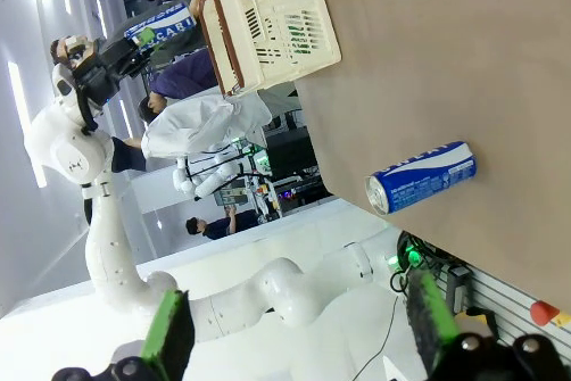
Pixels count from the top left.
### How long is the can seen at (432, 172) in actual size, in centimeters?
I make the can seen at (432, 172) about 14.0 cm.

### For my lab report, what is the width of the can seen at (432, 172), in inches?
The can seen at (432, 172): about 2.0 in.

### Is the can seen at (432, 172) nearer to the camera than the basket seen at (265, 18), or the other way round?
The closer one is the can.

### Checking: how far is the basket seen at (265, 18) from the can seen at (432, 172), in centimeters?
Close to 43.8 cm.

